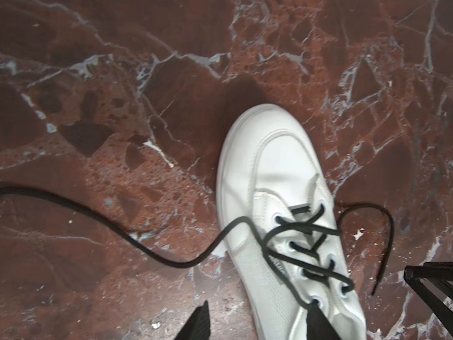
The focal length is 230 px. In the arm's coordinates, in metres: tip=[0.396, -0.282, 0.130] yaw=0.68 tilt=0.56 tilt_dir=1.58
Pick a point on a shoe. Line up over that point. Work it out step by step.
Shoe: at (271, 187)
Where the gripper would land: (208, 249)
Gap right in the image ≈ 0.040 m
Gap up in the image ≈ 0.048 m
Image right, in the arm's axes = (cos(yaw), sin(yaw)) = (cos(0.68), sin(0.68)) = (0.778, 0.629)
Image up, in the arm's axes = (-sin(yaw), cos(yaw)) = (-0.629, 0.778)
Move = gap right × image right + gap up × image up = 0.040 × (0.778, 0.629) + 0.048 × (-0.629, 0.778) = (0.001, 0.063) m
New position = tip + move = (0.396, -0.282) + (0.001, 0.063) = (0.397, -0.219) m
Distance to move = √(0.001² + 0.063²) = 0.063 m
Lined up to begin with (within 0.02 m)? 0.063 ≥ 0.02, so no
